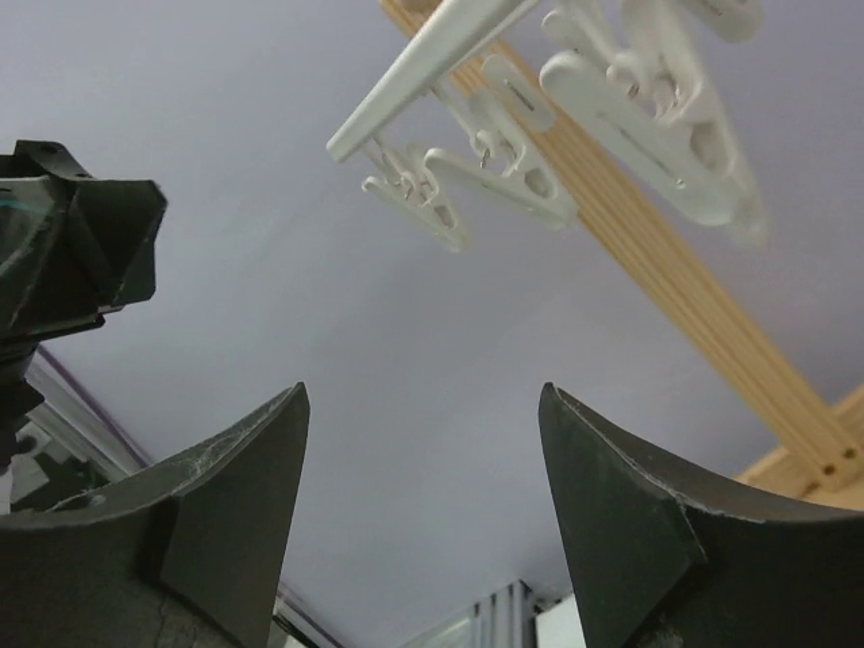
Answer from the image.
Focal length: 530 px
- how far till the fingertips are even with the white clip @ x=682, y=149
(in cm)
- 2.5 centimetres
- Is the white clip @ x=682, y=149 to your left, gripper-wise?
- Nope
